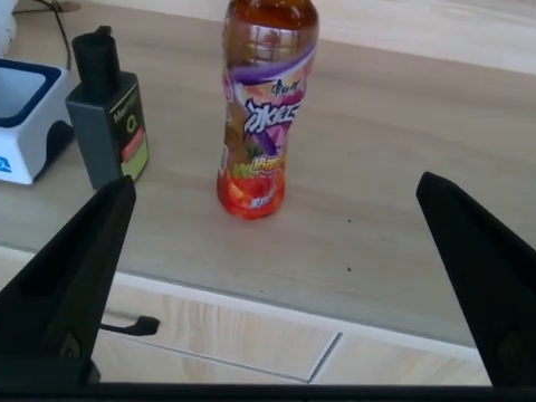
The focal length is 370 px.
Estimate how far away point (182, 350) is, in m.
0.400
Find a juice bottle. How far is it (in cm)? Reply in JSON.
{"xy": [269, 26], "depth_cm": 20.4}
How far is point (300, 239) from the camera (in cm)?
34.0
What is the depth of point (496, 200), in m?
0.393
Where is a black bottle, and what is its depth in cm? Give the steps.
Position in the image: (103, 102)
Endpoints: (69, 116), (139, 97)
Apparent span = √((139 - 69)² + (116 - 97)²) = 73 px
True span ≈ 6.1 cm
Distance from the camera = focal length × true span / apparent span = 370 × 6.1 / 73 = 30.9 cm
